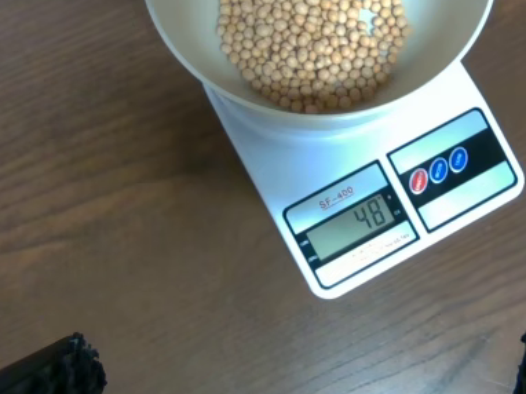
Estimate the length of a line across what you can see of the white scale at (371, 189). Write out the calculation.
True span: about 15.0 cm
Edges: (263, 198), (473, 86)
Span in the image = sqrt((473 - 263)^2 + (198 - 86)^2) = 238 px
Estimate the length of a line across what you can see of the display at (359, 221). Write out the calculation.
True span: about 5.1 cm
Edges: (313, 246), (388, 207)
Span in the image = sqrt((388 - 313)^2 + (246 - 207)^2) = 85 px
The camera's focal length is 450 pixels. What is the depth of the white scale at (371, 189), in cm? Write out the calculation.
Distance = focal length * true span / span in the image = 450 * 15.0 / 238 = 28.4 cm
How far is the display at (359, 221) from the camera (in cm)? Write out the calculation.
Distance = focal length * true span / span in the image = 450 * 5.1 / 85 = 27.0 cm
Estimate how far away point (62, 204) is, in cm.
29.2
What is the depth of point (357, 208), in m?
0.27
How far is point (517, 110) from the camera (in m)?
0.30
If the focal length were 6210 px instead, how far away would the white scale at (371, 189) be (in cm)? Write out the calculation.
Distance = focal length * true span / span in the image = 6210 * 15.0 / 238 = 391.4 cm
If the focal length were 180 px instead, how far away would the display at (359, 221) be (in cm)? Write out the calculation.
Distance = focal length * true span / span in the image = 180 * 5.1 / 85 = 10.8 cm
